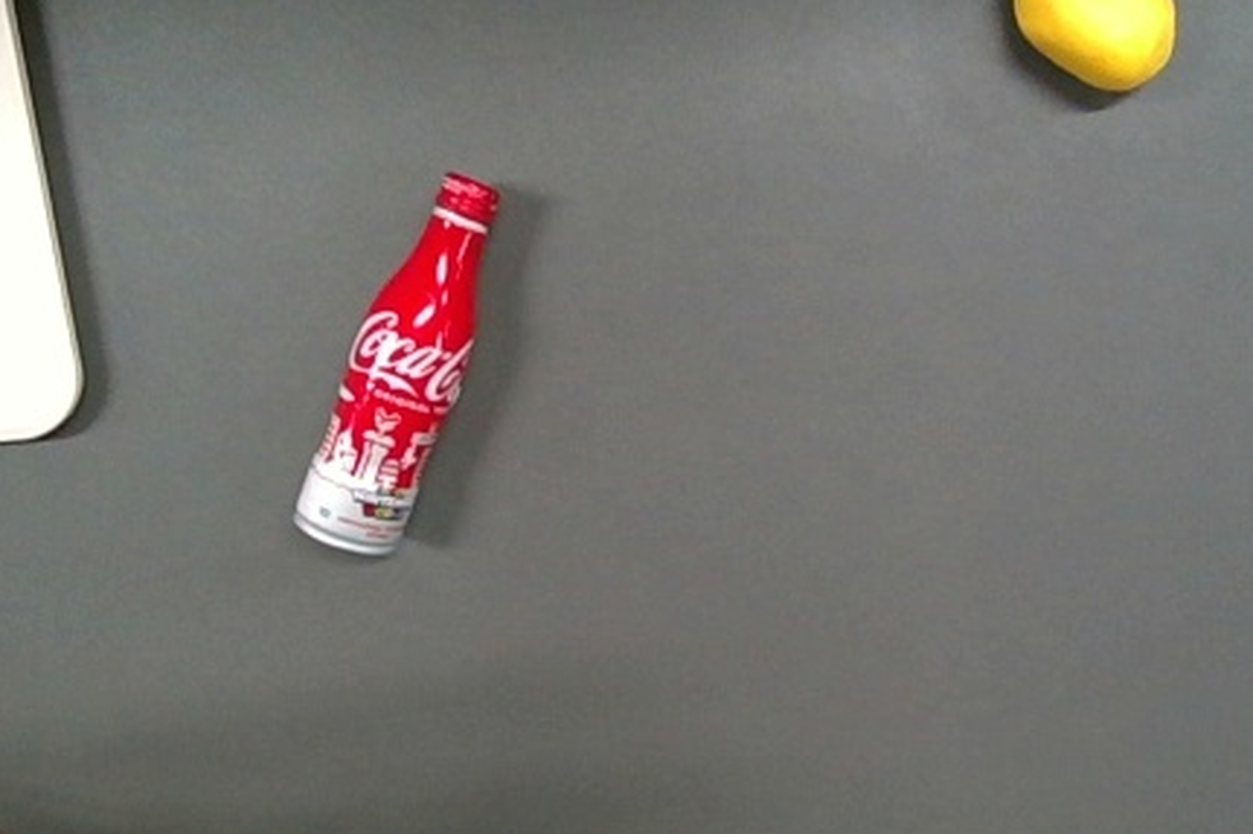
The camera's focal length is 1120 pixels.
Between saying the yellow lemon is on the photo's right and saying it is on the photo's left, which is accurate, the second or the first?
the first
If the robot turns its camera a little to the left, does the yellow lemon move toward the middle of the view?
no
